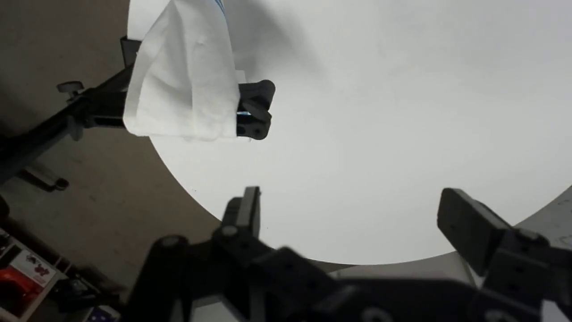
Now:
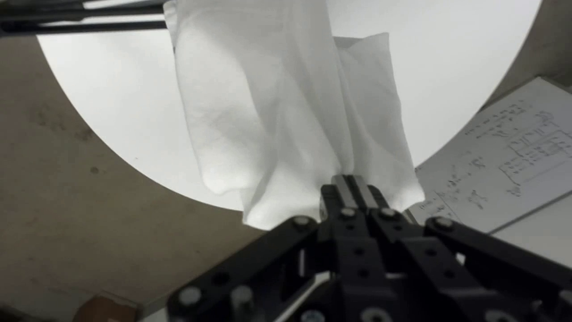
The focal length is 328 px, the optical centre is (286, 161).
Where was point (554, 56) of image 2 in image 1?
out of view
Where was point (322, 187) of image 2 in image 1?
moved
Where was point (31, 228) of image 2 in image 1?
[119, 207]
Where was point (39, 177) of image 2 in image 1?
[131, 168]
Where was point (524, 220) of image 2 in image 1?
out of view
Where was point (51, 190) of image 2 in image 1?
[138, 180]
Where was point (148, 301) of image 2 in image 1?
hidden
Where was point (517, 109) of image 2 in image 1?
out of view
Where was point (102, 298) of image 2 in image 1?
hidden
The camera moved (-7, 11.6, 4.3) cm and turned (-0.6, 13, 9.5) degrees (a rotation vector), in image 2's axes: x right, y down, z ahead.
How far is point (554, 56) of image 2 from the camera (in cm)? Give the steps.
In image 1: out of view, so can't triangulate
Estimated depth ≈ 156.3 cm
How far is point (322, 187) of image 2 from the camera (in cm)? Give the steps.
In image 1: it moved, so can't triangulate
Estimated depth ≈ 16.7 cm
